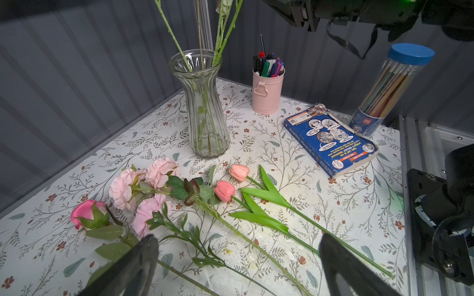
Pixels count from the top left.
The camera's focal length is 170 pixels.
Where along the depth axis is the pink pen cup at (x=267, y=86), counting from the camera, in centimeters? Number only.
46.7
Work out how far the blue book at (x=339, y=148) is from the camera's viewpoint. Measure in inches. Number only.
15.7
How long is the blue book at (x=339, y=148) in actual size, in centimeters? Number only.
19.7
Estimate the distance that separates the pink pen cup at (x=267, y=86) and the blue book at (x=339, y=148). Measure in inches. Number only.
9.4
